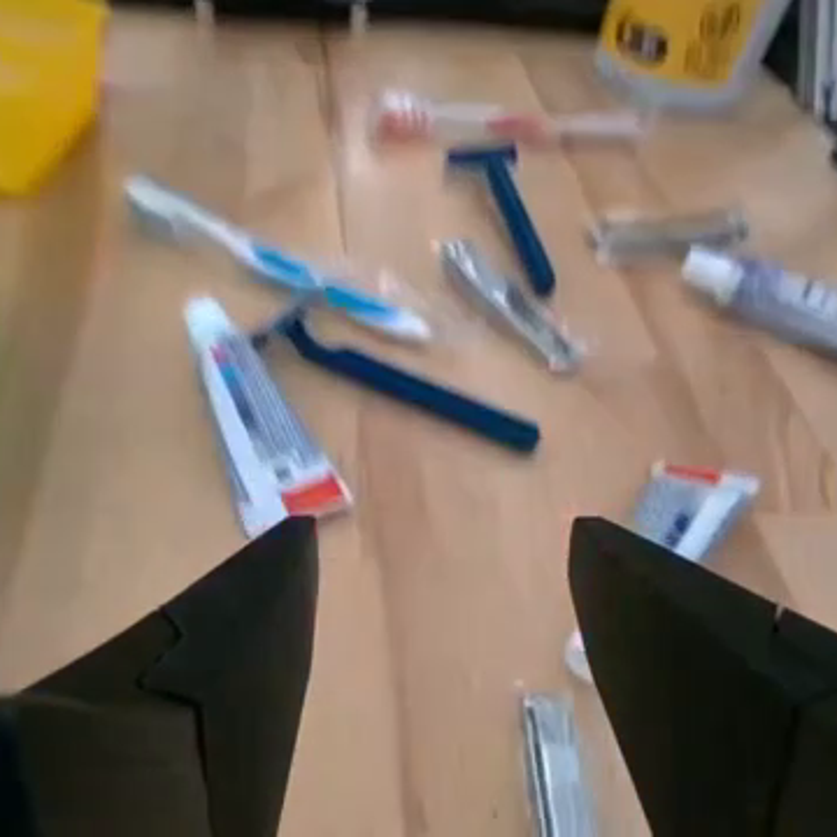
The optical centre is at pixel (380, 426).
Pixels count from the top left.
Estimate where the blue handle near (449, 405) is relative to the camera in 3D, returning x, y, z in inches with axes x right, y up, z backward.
(1.0, 0.3, -11.1)
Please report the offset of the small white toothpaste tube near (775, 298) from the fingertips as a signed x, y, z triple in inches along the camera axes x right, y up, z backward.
(6.5, 3.0, -8.8)
